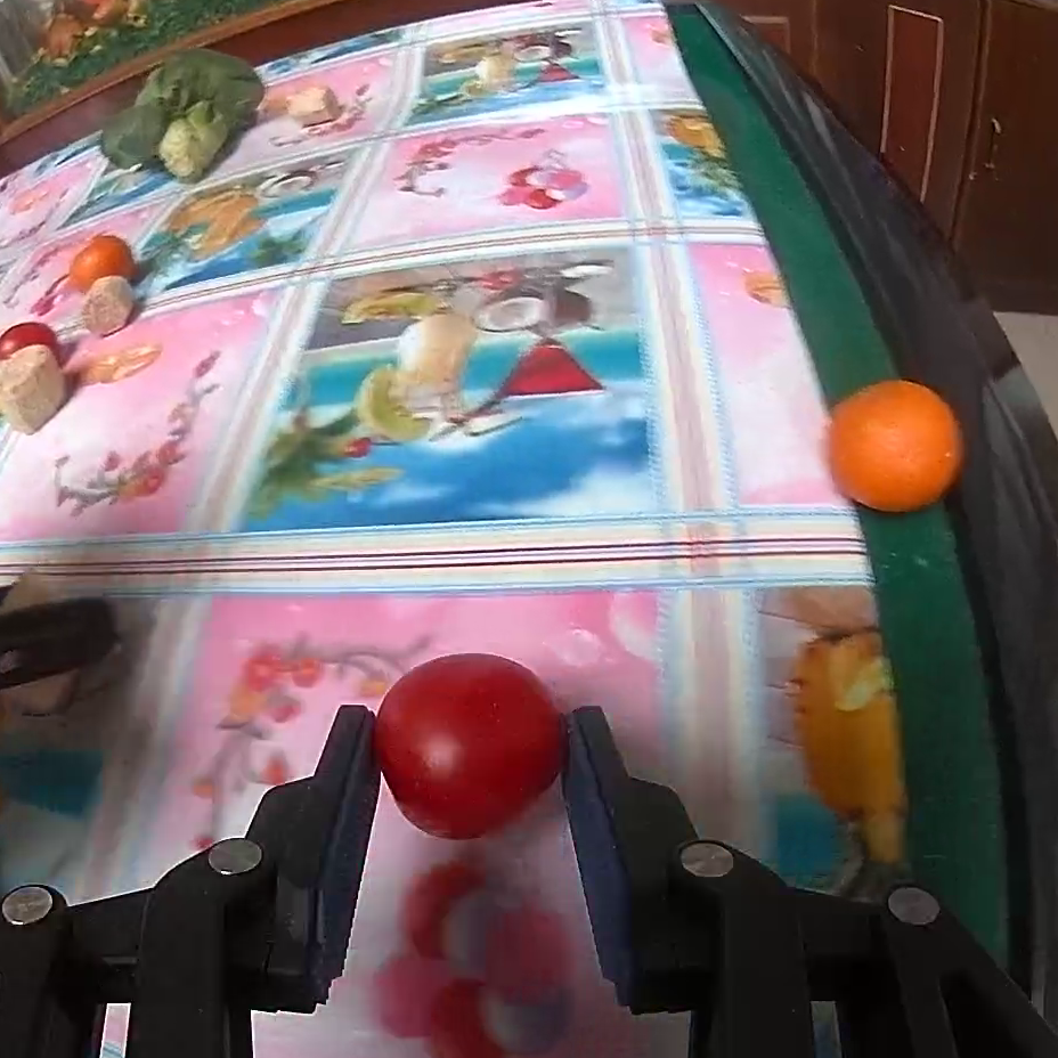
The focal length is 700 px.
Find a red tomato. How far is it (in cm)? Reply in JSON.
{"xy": [470, 731], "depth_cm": 10.4}
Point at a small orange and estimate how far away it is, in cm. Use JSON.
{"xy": [895, 438], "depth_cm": 13.8}
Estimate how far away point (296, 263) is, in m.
0.288
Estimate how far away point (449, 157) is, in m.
0.322
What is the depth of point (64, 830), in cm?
15.5
